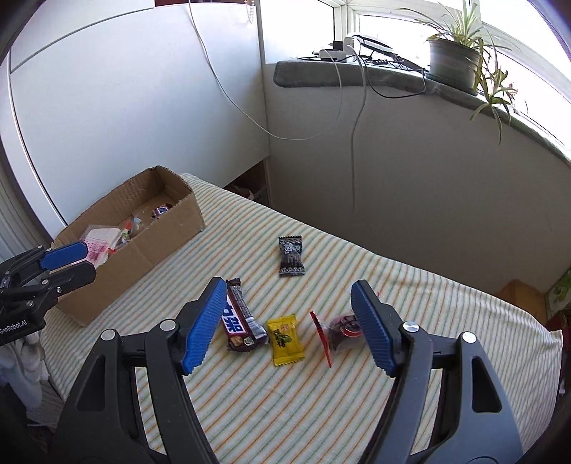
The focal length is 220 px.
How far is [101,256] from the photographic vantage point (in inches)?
8.76

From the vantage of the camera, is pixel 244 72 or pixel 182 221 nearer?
pixel 182 221

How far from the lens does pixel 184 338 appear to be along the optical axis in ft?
0.217

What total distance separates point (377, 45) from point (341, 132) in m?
0.575

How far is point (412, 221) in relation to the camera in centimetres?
54.5

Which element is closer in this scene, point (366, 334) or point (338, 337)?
point (366, 334)

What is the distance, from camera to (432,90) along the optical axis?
12.86 inches

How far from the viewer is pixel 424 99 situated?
0.352m

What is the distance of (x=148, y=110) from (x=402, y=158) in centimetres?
58.0

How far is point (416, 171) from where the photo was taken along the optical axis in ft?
1.520

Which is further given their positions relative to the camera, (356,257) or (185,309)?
(356,257)

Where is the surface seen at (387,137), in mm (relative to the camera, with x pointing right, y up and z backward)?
(239, 211, -459)

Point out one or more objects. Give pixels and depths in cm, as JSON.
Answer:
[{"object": "tabletop", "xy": [321, 410], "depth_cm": 13.8}]

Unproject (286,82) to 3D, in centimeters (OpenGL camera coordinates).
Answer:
(-0.4, 39.6, -51.8)

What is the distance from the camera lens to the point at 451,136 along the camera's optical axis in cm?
36.0

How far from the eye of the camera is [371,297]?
0.093 m

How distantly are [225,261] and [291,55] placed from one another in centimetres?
70.3
